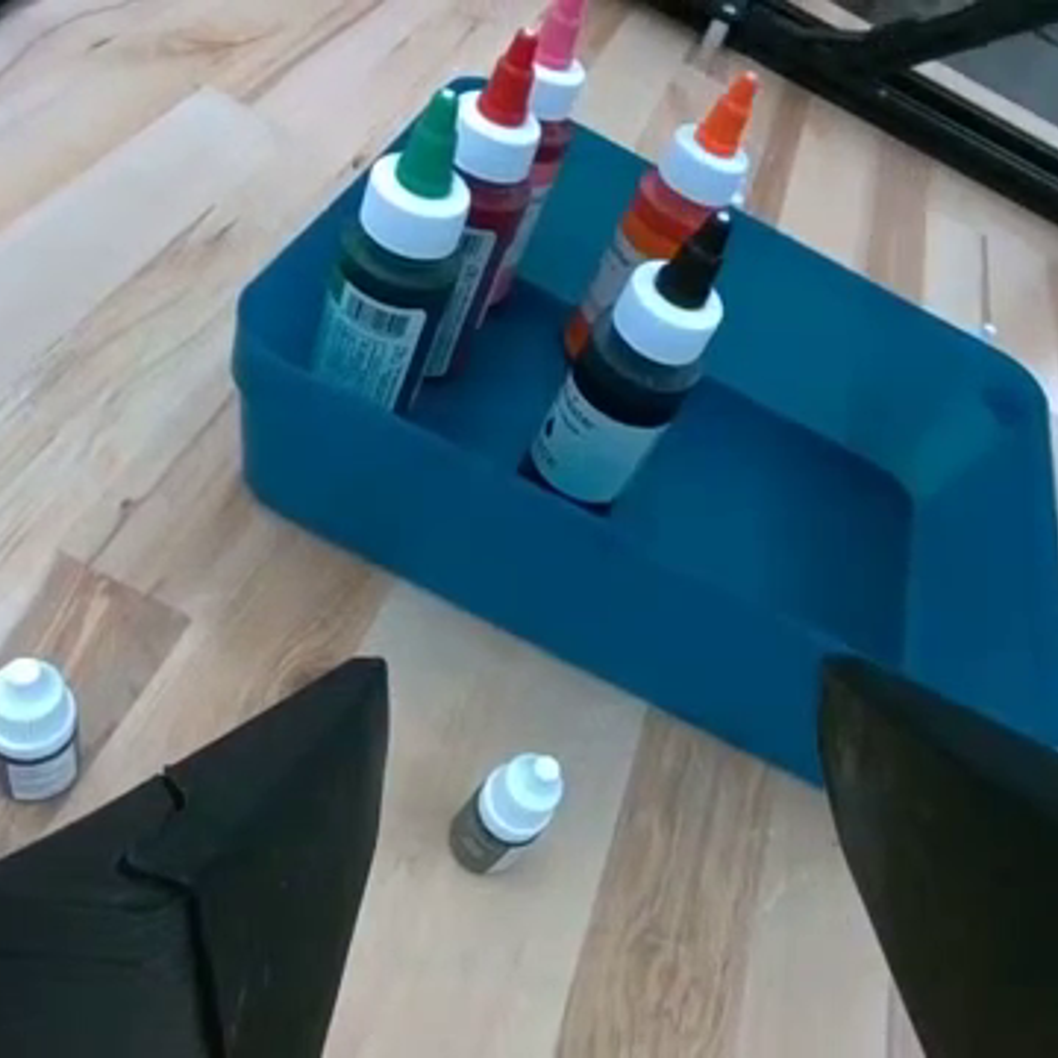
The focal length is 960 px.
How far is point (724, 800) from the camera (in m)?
0.292
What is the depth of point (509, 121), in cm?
28.2
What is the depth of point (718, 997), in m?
0.255
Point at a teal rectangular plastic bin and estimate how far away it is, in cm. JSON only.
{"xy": [827, 527], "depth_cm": 38.7}
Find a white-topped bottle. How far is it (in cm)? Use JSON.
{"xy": [501, 821], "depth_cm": 23.1}
